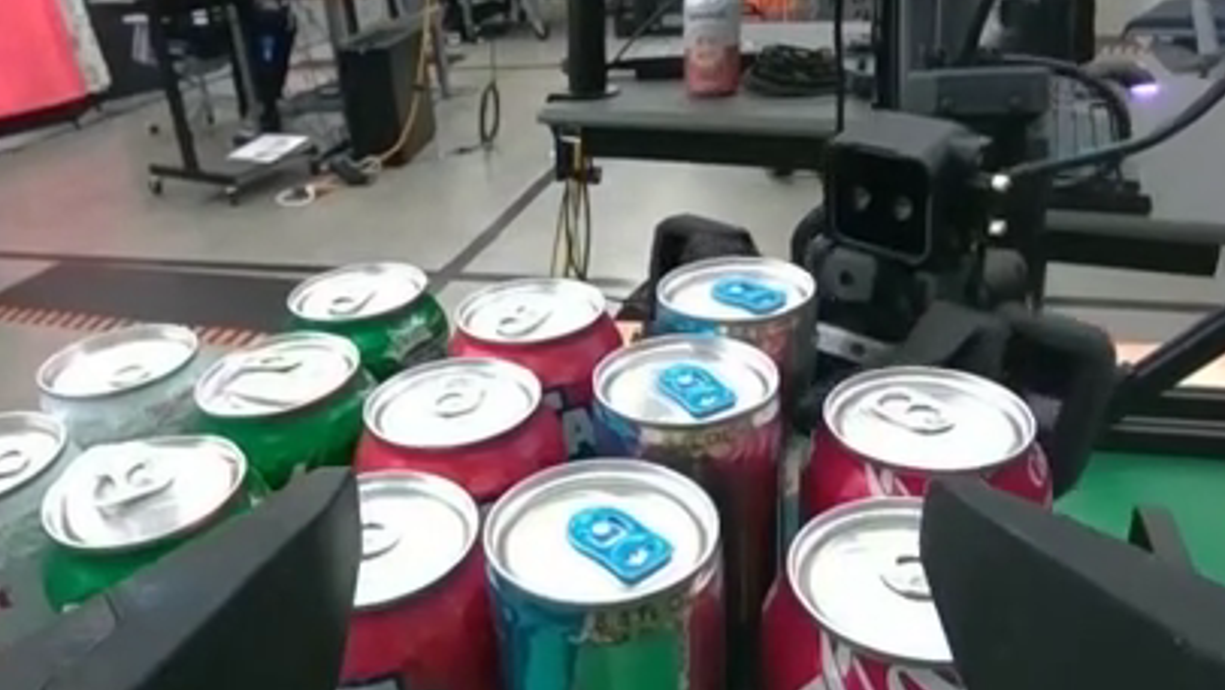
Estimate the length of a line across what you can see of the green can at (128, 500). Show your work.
True size ≈ 5.1 cm
Opposite edges: (56, 543), (229, 443)
Size in the image = √((229 - 56)² + (543 - 443)²) = 200 px
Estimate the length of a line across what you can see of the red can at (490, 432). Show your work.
True size ≈ 6.1 cm
Opposite edges: (364, 408), (563, 446)
Size in the image = √((563 - 364)² + (446 - 408)²) = 203 px
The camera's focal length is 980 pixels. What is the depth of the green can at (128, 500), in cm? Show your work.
Distance from the camera = focal length · true size / size in the image = 980 · 5.1 / 200 = 25.0 cm
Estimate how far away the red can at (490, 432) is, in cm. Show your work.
Distance from the camera = focal length · true size / size in the image = 980 · 6.1 / 203 = 29.4 cm
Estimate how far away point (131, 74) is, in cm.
547.0
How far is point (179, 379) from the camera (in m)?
0.330
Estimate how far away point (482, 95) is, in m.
5.270
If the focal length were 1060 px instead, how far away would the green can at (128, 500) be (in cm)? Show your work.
Distance from the camera = focal length · true size / size in the image = 1060 · 5.1 / 200 = 27.0 cm
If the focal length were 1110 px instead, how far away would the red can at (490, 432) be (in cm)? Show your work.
Distance from the camera = focal length · true size / size in the image = 1110 · 6.1 / 203 = 33.4 cm
